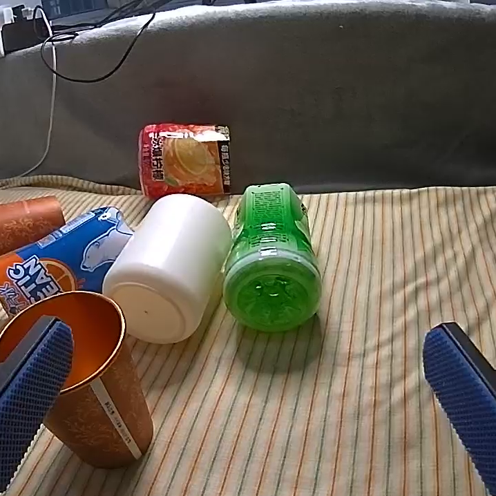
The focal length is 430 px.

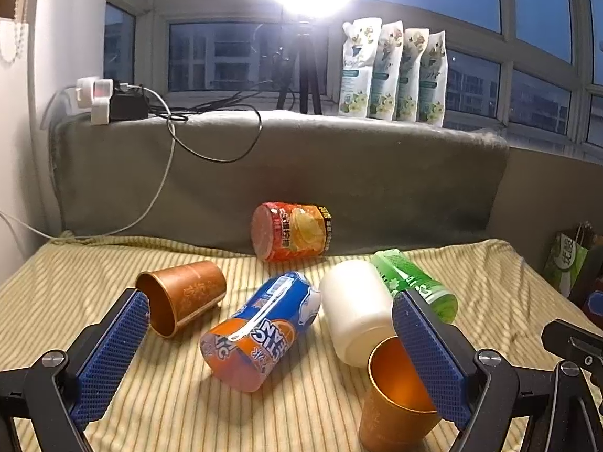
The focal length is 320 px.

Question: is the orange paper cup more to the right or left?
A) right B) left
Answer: A)

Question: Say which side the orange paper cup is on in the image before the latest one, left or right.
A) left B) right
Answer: A)

